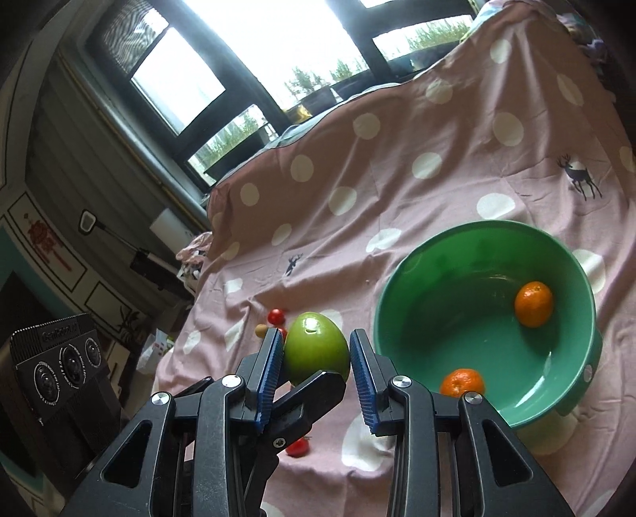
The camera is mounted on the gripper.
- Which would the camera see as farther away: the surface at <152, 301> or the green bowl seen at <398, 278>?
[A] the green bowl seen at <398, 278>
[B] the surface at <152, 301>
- B
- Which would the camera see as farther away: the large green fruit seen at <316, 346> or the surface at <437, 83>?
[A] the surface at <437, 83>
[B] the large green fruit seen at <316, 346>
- A
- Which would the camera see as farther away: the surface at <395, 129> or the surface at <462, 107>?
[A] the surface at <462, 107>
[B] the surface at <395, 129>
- B
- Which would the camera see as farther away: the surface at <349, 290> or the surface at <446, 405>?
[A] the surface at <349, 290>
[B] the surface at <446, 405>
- A
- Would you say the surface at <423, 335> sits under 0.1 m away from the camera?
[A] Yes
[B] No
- B
